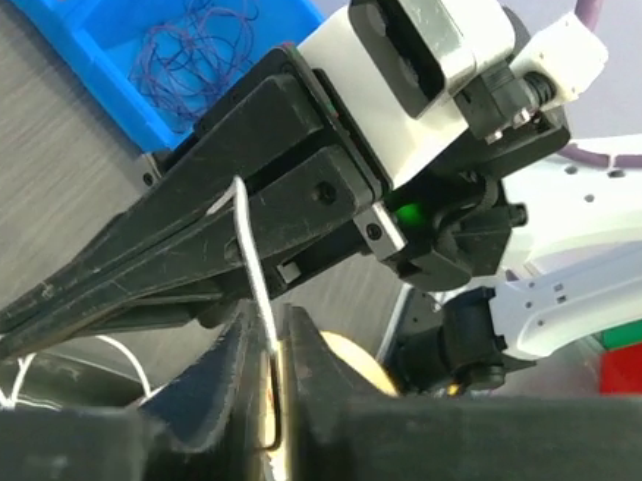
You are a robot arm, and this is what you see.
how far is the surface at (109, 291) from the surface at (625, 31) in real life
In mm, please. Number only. 649
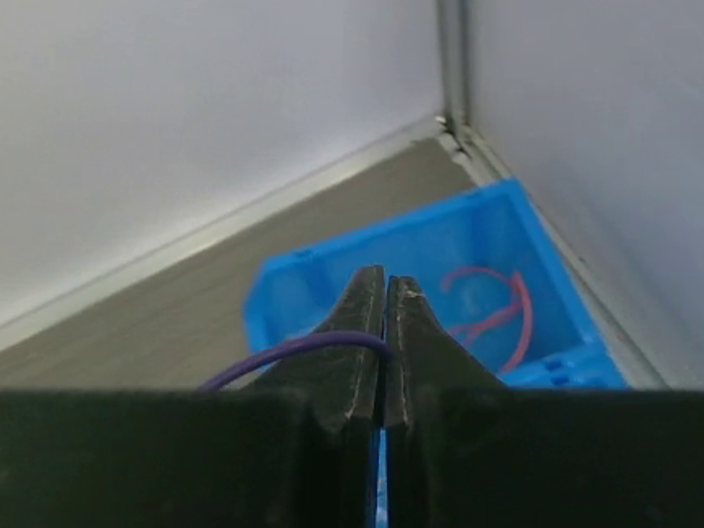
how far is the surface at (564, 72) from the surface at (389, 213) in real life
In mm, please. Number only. 220
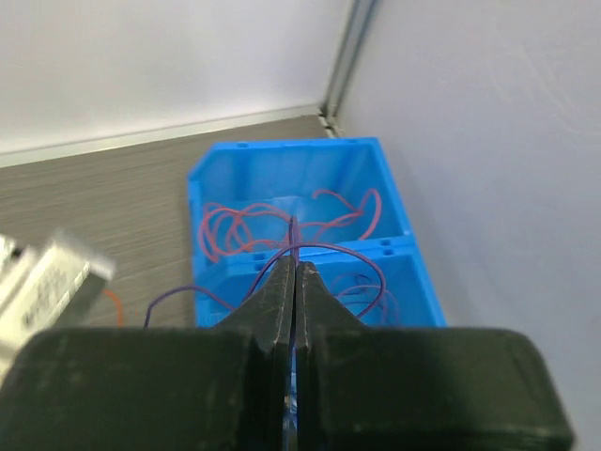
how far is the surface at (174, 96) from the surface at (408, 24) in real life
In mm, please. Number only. 334
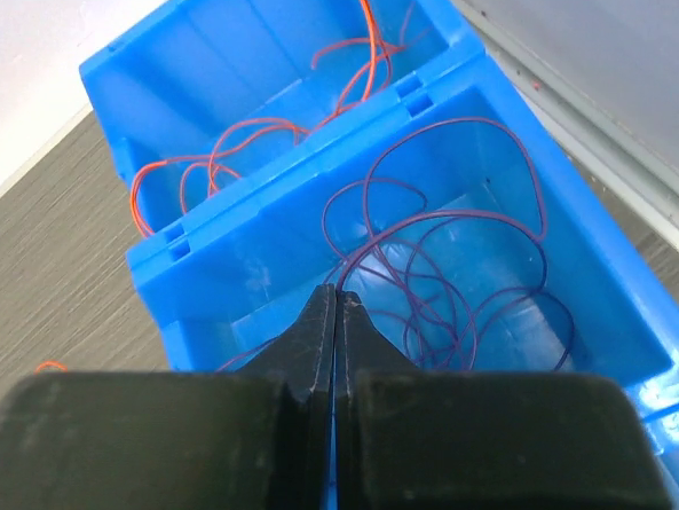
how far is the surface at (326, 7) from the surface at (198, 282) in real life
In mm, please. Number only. 209
